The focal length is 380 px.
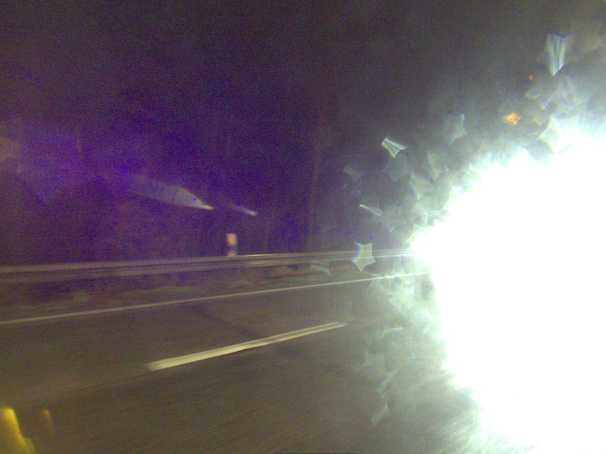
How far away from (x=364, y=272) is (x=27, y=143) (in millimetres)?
10014

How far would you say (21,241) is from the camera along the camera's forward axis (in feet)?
39.3

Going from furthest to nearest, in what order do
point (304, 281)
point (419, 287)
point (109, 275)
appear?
1. point (304, 281)
2. point (419, 287)
3. point (109, 275)

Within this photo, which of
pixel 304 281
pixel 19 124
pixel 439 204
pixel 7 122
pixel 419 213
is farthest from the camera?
pixel 419 213

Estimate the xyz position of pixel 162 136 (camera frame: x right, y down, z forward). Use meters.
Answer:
(-6.05, -3.76, 16.56)

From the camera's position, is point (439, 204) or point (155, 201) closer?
point (155, 201)

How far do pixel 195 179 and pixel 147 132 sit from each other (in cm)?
289

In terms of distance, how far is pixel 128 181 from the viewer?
16398mm

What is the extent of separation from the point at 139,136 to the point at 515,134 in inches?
1108

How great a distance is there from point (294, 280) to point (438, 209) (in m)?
15.6

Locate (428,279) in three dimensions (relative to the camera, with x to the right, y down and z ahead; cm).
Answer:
(370, 147, 1089)

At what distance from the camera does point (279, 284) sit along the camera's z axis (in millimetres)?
9275

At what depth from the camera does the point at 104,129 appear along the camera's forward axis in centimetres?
1788

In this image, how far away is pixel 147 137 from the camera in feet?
55.7

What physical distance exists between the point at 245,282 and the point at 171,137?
9.87m

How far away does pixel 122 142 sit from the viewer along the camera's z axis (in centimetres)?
2101

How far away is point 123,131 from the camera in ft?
68.0

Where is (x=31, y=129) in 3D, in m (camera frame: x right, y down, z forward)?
(-7.36, -2.56, 10.57)

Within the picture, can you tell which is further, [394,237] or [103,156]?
[394,237]

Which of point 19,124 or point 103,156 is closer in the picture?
point 19,124

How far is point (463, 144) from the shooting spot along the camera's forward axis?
76.3 feet

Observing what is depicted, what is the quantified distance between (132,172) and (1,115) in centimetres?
733

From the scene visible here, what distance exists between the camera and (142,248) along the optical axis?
35.9 feet
